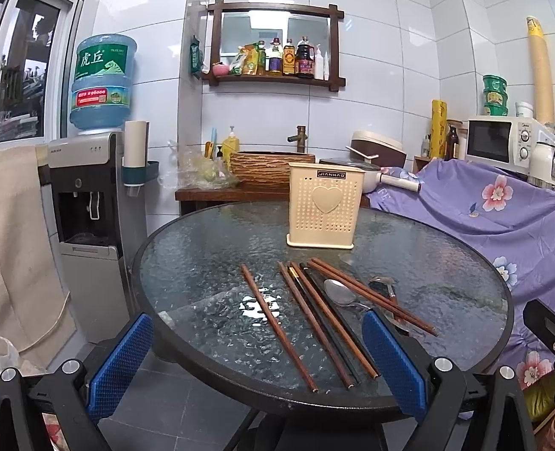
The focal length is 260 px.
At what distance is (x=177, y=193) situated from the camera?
0.992 meters

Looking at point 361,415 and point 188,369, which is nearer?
point 361,415

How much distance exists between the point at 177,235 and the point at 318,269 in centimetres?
31.2

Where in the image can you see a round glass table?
[216, 265]

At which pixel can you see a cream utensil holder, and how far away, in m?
[321, 205], 0.482 m

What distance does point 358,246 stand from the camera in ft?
1.741

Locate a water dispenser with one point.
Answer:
[89,205]

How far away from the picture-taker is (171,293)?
32.6 cm

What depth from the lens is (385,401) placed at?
173mm

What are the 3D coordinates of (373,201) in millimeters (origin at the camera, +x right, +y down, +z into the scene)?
(411, -105, 1057)

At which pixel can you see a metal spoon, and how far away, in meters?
[338, 293], 0.336 meters

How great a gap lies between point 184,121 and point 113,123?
1.111 feet

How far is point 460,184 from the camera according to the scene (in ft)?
3.265

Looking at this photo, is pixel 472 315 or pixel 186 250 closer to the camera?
pixel 472 315

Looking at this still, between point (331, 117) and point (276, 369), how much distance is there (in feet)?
4.649

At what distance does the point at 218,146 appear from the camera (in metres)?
1.386

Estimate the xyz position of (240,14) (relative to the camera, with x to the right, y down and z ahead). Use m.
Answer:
(-0.189, -1.252, 1.152)

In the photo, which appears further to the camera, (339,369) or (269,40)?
(269,40)

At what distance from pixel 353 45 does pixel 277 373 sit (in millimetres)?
1655

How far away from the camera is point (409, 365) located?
6.8 centimetres

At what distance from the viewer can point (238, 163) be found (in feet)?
3.526
